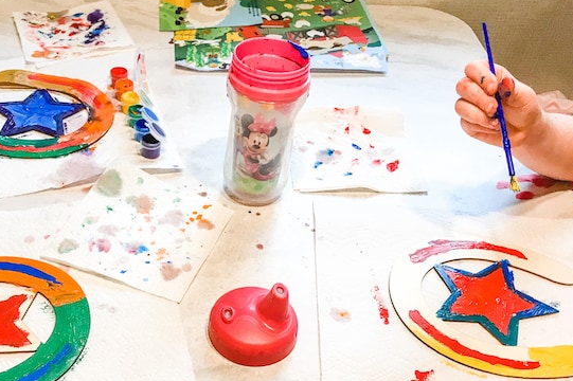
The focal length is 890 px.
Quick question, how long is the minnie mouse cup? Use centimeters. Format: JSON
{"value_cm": 14.3}
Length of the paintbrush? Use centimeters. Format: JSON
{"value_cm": 14.7}
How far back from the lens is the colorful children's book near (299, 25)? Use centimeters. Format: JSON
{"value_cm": 103.1}
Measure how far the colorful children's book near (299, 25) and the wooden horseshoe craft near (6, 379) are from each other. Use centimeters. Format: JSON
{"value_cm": 58.4}
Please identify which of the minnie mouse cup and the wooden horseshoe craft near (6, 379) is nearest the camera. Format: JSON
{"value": "wooden horseshoe craft"}
